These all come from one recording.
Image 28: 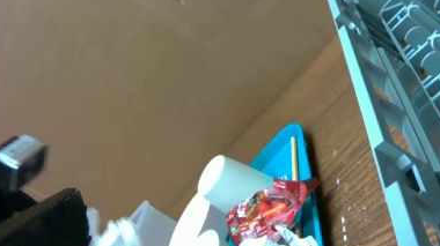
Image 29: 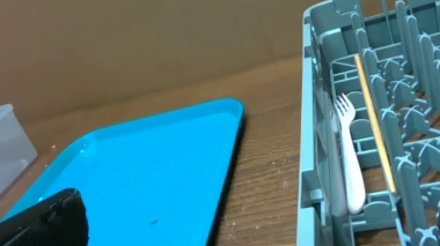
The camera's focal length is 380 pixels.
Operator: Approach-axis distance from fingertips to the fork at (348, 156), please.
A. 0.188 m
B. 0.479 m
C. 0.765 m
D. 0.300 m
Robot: A
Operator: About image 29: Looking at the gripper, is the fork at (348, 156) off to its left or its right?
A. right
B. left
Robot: A
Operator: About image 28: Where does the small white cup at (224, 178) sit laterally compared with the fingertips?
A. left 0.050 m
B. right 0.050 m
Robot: A
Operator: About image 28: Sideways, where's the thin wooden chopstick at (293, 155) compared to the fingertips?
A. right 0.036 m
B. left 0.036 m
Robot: A
